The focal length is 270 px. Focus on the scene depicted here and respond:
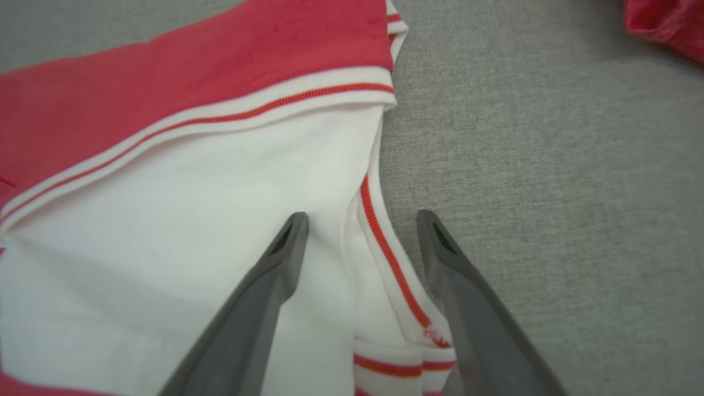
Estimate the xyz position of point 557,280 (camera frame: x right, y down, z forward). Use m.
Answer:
(0.077, 0.031, 0.098)

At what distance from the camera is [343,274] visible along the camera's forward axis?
3.88 inches

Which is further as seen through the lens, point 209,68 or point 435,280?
point 209,68

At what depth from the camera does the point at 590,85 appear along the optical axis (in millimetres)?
115

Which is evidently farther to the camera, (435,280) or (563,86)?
(563,86)

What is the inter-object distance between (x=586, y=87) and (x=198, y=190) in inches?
6.72

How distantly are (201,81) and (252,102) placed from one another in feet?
0.084

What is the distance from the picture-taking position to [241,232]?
107 mm

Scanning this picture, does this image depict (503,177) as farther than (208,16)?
No

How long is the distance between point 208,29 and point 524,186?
0.149 m

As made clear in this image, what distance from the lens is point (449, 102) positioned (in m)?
0.117

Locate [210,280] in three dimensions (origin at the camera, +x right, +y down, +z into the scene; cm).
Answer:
(-5.4, 3.3, 10.4)

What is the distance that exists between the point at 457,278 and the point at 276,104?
8.8 cm

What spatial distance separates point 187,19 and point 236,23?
53mm

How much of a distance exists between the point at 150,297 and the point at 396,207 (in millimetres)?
104

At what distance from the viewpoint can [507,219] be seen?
0.104 metres

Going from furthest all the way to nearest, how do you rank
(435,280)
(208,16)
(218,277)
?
1. (208,16)
2. (218,277)
3. (435,280)

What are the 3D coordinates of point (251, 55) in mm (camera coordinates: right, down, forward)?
(-40, -57, 110)

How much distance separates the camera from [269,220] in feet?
0.349

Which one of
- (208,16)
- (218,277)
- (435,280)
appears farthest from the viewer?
(208,16)

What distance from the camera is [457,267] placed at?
0.078 m

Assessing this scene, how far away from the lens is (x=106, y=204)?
0.112 meters

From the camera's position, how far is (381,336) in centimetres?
9.5
